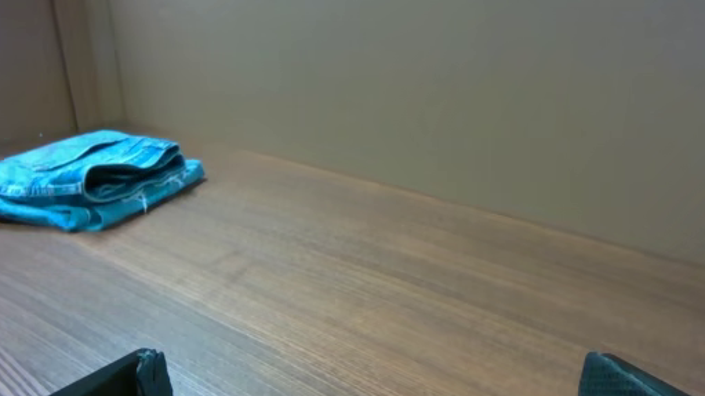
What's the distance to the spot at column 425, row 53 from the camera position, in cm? 60.0 cm
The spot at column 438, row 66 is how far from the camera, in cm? 59.7 cm
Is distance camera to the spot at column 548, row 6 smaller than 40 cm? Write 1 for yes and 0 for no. 0
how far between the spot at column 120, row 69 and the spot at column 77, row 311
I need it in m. 0.734 m
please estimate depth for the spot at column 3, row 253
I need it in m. 0.494 m
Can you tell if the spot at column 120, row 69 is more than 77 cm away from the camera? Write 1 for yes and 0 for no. 1
